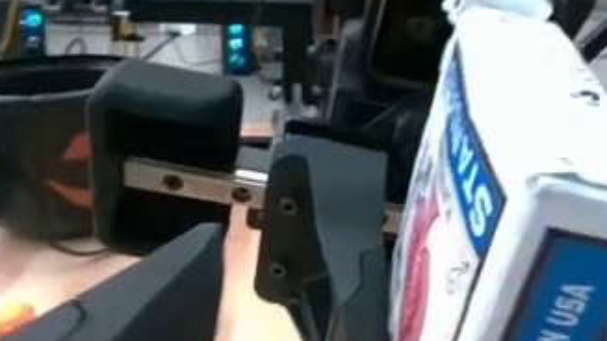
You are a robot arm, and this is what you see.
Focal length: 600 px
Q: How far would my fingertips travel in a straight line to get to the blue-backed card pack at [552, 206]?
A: 0.051 metres
